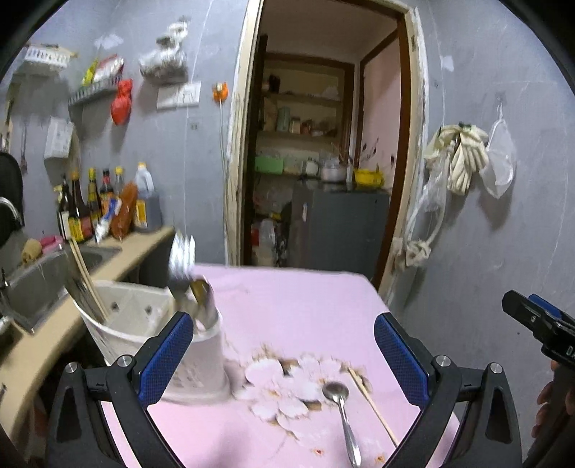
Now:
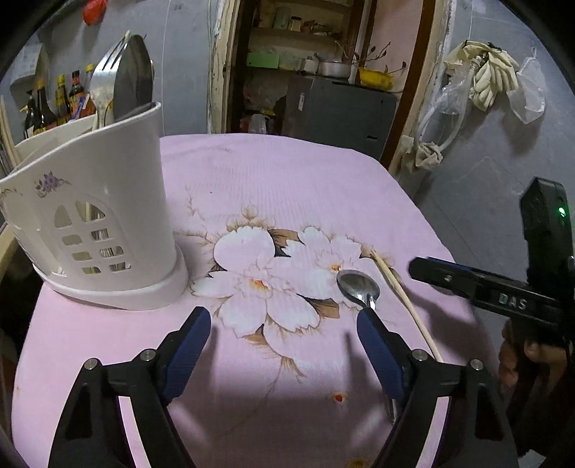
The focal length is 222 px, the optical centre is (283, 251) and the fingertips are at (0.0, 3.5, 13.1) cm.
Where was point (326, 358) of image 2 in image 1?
[312, 431]
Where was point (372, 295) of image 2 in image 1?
[343, 396]
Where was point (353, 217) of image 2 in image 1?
[339, 340]
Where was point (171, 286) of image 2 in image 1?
[222, 395]
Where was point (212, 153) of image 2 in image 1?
[236, 294]
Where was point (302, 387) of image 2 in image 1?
[297, 446]
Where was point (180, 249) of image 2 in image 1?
[225, 373]
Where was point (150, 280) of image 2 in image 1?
[210, 390]
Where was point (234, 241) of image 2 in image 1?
[258, 367]
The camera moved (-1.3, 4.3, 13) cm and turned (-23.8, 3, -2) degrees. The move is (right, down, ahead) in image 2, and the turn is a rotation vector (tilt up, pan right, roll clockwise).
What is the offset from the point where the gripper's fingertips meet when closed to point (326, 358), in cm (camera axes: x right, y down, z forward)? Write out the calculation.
Same point in image 1: (312, 431)
Lens distortion: too large to triangulate
Depth ≈ 13.1 cm
Right of the camera ≈ 2.8 cm
Down from the camera ≈ 7.0 cm
Offset = (right, down, depth) - fingertips = (2.8, 7.0, 13.1) - (0.0, 3.5, 13.1) = (2.8, 3.5, 0.0) cm
Would the fingertips close on that exact spot? no
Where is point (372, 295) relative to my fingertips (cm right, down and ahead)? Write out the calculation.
Same point in image 1: (343, 396)
Lens distortion: too large to triangulate
Depth ≈ 17.1 cm
Right of the camera ≈ 7.3 cm
Down from the camera ≈ 3.7 cm
Offset = (right, down, depth) - fingertips = (7.3, 3.7, 17.1) - (0.0, 3.5, 13.1) = (7.3, 0.2, 4.0) cm
Would the fingertips close on that exact spot? no
